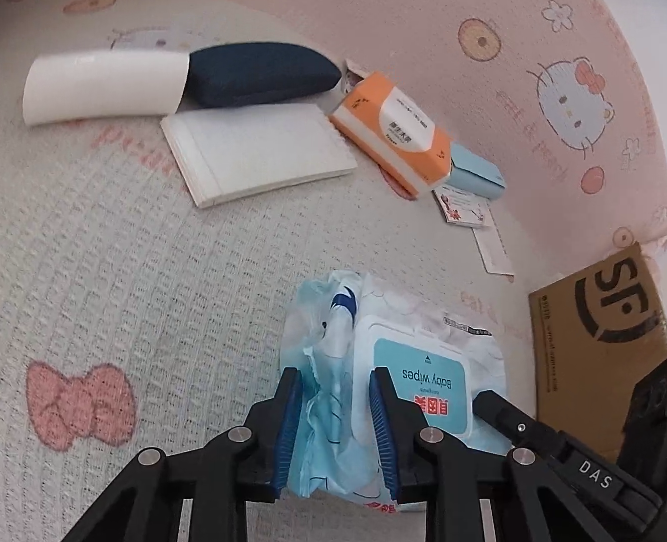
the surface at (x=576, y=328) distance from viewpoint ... 29.2 cm
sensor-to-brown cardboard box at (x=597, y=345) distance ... 25.6 cm
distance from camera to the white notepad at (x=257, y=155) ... 17.9 cm
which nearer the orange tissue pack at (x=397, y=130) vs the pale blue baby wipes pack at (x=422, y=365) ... the pale blue baby wipes pack
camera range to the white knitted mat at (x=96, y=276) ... 10.8 cm
